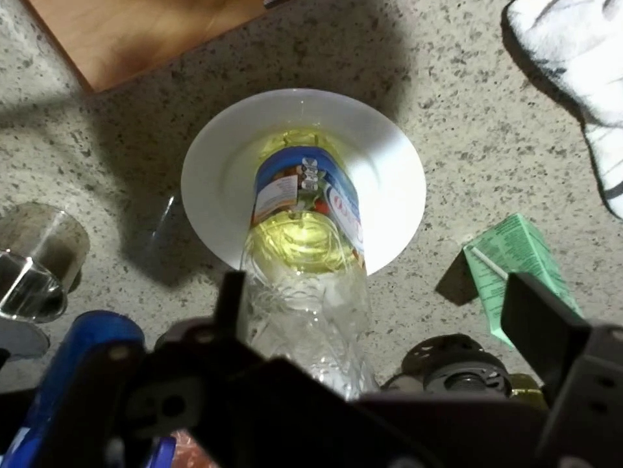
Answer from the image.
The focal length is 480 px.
> Give me the range from the camera to the bottle at pixel column 303, row 188.
The bottle at pixel column 303, row 188 lies at roughly 13.4 inches from the camera.
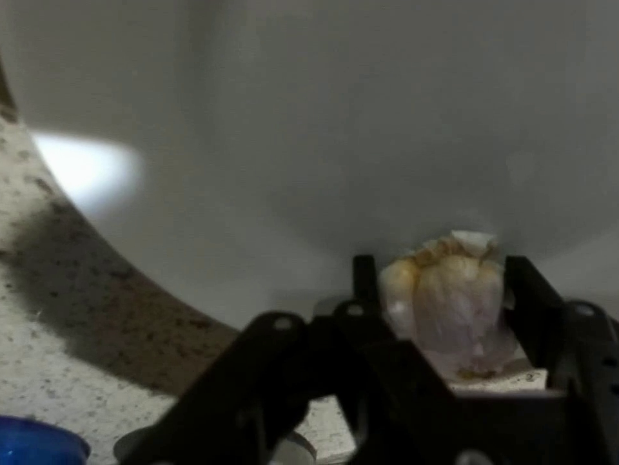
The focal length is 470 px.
> Give me the range from the camera to the garlic at pixel column 459, row 309.
The garlic at pixel column 459, row 309 lies at roughly 5.5 inches from the camera.
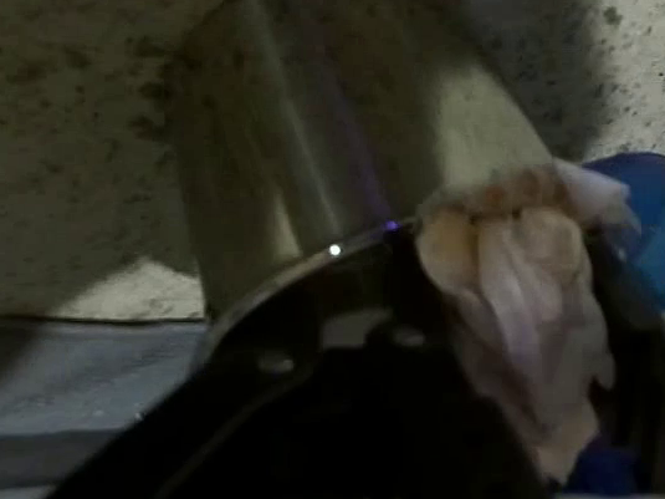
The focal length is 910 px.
> Give me the range from the camera to pixel column 34, row 82.
Pixel column 34, row 82 lies at roughly 8.5 inches from the camera.
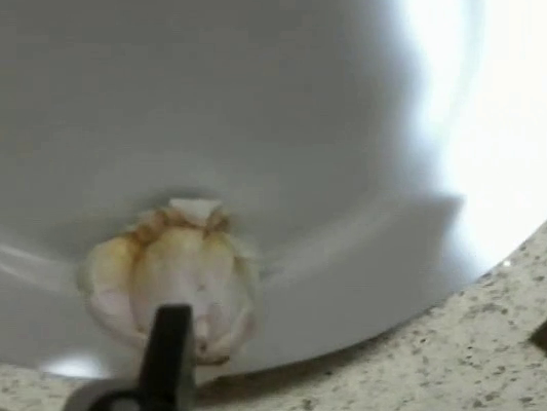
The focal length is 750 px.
> Give me the range from the camera to pixel column 437, row 297.
Pixel column 437, row 297 lies at roughly 9.5 inches from the camera.
